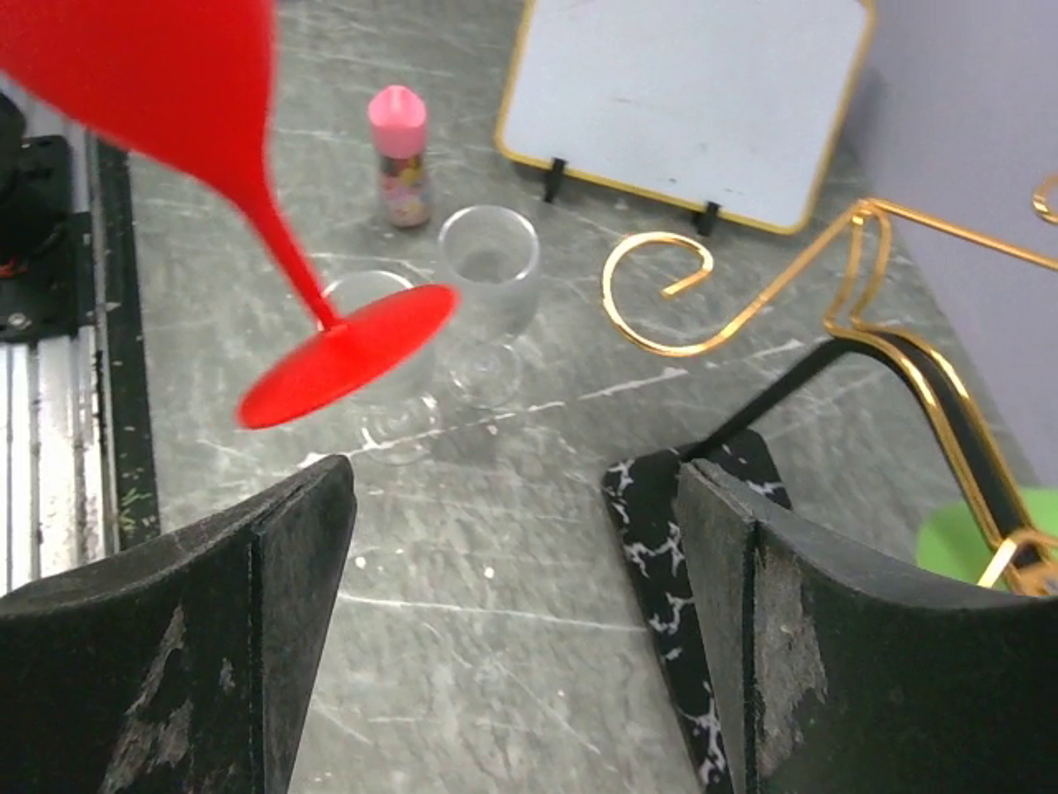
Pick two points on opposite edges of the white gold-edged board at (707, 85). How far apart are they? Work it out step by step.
True size ≈ 30.3 cm
Edge pixels: (517, 33), (841, 122)
Size in the image = sqrt((841 - 517)^2 + (122 - 33)^2) = 336 px
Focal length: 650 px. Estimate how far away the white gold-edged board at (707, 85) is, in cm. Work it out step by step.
Depth = focal length * true size / size in the image = 650 * 30.3 / 336 = 58.6 cm
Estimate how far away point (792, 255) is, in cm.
62.5
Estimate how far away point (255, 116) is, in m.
0.163
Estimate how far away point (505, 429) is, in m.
0.528
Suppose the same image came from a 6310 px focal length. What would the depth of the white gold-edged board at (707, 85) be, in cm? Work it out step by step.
Depth = focal length * true size / size in the image = 6310 * 30.3 / 336 = 569.0 cm
